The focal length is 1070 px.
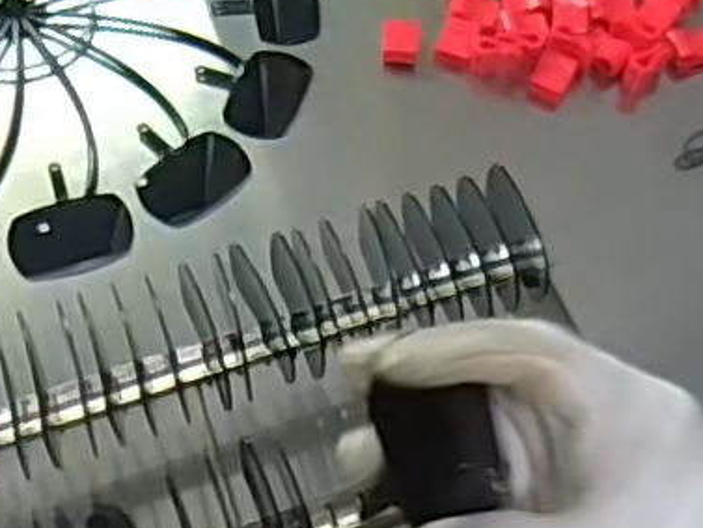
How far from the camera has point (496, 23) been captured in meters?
0.596

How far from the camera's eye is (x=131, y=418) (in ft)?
1.729

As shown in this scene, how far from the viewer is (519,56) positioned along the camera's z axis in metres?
0.576

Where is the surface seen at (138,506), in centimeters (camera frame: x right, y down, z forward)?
(-10.1, 11.4, 52.8)

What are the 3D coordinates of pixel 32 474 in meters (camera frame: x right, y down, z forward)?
(-0.148, 0.096, 0.513)

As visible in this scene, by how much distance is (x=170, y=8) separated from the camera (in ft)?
1.976

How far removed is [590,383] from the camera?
320 mm

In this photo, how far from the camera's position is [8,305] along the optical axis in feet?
1.684

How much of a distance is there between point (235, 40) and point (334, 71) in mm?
59

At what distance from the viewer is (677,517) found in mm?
307

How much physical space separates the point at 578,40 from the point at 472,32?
58 mm

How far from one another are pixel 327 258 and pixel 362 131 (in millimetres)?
83

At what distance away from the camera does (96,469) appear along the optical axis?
522 mm

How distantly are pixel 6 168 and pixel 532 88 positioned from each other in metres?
0.281

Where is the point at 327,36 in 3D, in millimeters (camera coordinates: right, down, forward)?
(-14, -130, 602)

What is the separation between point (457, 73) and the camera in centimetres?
59.3
